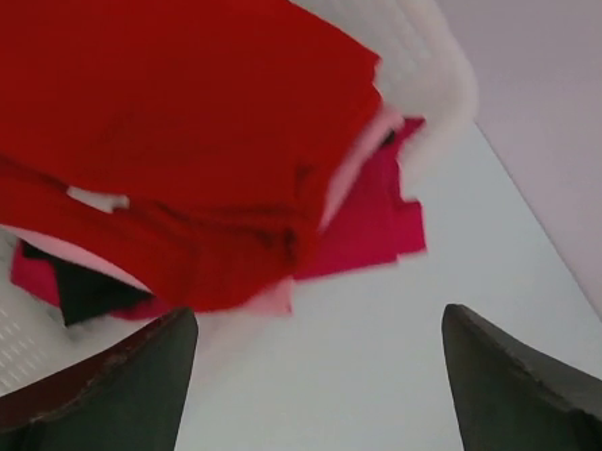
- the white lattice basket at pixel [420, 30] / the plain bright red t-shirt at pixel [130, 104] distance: 19.7 centimetres
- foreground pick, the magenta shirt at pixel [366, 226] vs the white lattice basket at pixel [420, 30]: The magenta shirt
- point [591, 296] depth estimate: 53.3 centimetres
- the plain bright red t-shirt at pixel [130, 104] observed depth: 28.4 centimetres
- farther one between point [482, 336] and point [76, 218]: Point [76, 218]
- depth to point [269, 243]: 25.4 centimetres
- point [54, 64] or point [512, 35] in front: Point [54, 64]
